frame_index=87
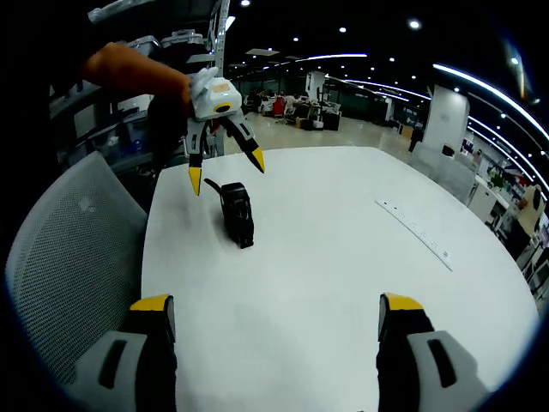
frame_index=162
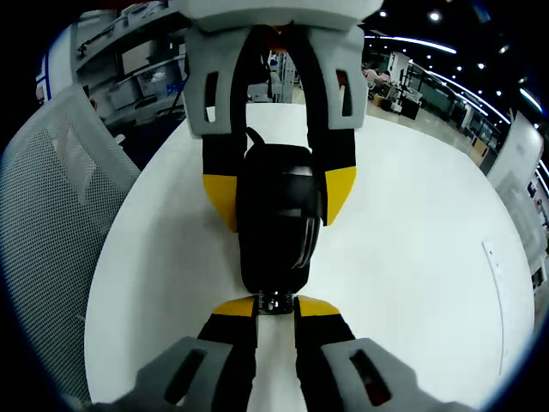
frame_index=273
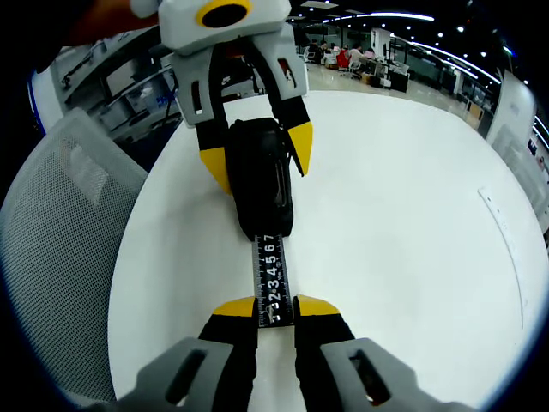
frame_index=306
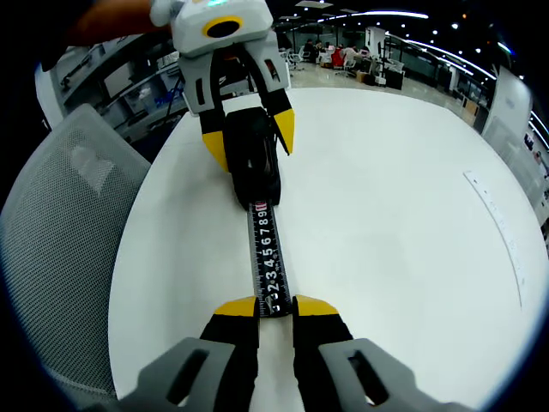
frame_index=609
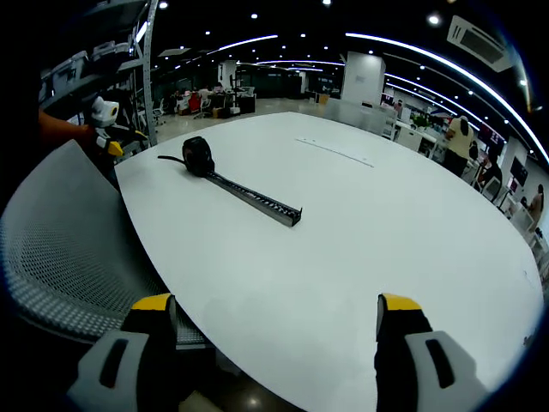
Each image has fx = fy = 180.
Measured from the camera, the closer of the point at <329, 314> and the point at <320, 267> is the point at <329, 314>.
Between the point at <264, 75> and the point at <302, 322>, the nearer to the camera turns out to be the point at <302, 322>.
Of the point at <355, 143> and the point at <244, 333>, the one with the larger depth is the point at <355, 143>.
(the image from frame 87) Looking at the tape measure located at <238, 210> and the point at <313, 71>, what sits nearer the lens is the tape measure located at <238, 210>.
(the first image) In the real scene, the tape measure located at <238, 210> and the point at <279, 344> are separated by 210 mm, point to point.
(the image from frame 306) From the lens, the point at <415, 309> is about 106 mm away.
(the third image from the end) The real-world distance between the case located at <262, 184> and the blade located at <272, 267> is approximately 63 mm.
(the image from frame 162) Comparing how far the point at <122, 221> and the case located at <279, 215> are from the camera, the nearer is the case located at <279, 215>.
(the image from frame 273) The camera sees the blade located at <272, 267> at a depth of 136 mm.
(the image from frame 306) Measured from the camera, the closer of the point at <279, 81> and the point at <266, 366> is the point at <266, 366>.
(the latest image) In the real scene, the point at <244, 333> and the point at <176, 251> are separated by 152 mm, point to point.
